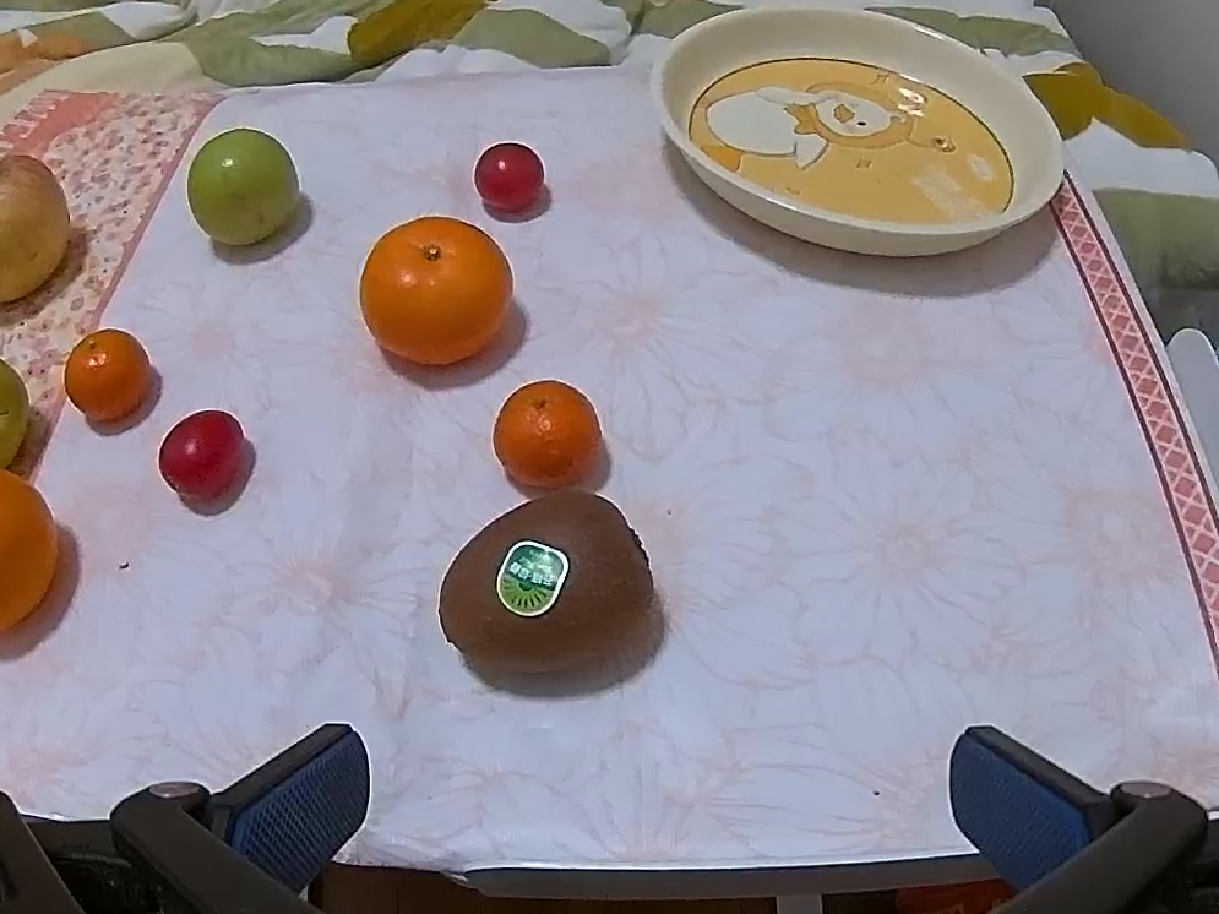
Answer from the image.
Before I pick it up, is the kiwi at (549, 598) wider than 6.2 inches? no
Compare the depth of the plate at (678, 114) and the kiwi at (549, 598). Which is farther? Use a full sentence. Between the plate at (678, 114) and the kiwi at (549, 598), the object deeper in the scene is the plate.
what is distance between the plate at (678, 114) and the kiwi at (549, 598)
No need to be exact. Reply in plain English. Straight-line distance, the plate at (678, 114) to the kiwi at (549, 598): 10 inches.
